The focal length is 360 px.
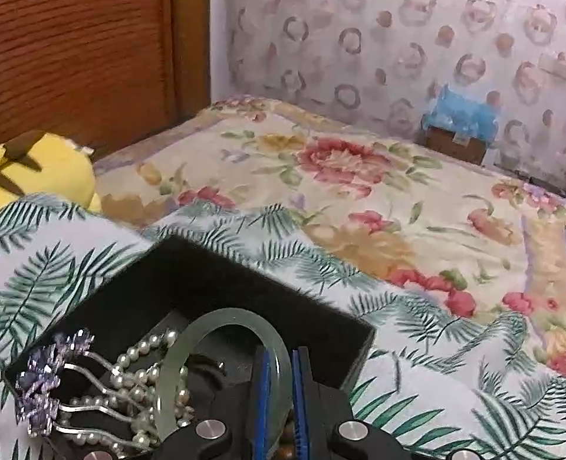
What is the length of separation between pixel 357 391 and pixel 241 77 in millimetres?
2251

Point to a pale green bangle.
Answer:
[223, 343]

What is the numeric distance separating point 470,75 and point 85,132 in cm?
172.5

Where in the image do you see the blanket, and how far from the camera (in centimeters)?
[488,431], 15.8 centimeters

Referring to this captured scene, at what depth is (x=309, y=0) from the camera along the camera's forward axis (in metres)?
1.701

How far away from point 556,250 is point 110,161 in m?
1.211

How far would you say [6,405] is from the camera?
0.518 ft

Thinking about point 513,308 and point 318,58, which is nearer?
point 513,308

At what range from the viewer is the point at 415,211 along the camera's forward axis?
2.884 feet

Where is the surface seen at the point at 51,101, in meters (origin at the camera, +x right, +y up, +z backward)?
(-0.620, 0.368, -0.798)

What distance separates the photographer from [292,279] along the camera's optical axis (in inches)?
25.01

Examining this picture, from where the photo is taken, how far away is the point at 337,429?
0.075 metres

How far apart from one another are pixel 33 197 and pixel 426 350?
1.856 ft

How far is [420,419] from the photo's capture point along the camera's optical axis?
0.553 ft

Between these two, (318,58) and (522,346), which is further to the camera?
(318,58)

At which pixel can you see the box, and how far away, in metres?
(341, 343), 0.163 metres

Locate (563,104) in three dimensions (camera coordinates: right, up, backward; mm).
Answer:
(1393, 675, -1339)

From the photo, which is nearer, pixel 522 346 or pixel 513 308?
pixel 522 346

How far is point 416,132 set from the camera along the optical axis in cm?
184.0

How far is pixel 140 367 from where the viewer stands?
190 millimetres
